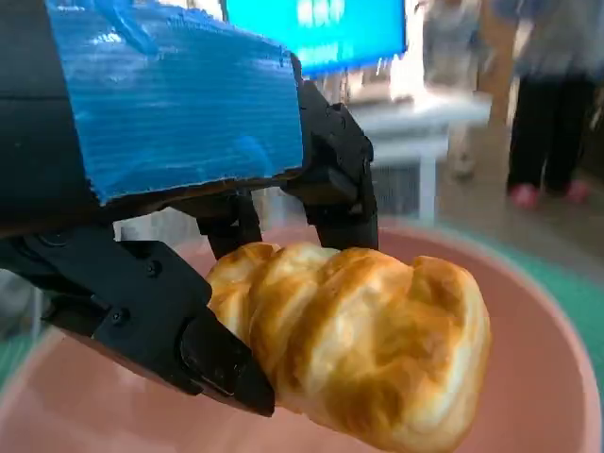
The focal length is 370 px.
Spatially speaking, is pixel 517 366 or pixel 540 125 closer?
pixel 517 366

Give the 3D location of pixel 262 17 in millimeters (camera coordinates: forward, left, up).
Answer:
(1052, 108, 606)

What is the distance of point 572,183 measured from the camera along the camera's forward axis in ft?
6.452

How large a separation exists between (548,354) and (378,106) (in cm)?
107.7

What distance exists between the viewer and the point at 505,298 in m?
0.168

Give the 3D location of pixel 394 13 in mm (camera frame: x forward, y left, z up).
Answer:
(1140, -290, 669)

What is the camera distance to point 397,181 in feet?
4.014

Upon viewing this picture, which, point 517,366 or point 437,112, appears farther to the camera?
point 437,112

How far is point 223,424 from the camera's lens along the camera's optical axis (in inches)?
8.26

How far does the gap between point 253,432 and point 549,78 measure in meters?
2.107

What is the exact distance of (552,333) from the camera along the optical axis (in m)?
0.143

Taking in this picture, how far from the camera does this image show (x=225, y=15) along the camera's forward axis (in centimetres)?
103.7

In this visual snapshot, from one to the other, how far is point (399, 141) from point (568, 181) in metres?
1.449

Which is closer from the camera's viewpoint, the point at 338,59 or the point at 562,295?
the point at 562,295

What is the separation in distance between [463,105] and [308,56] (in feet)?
1.569

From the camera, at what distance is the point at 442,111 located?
0.989m

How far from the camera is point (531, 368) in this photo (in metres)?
0.144
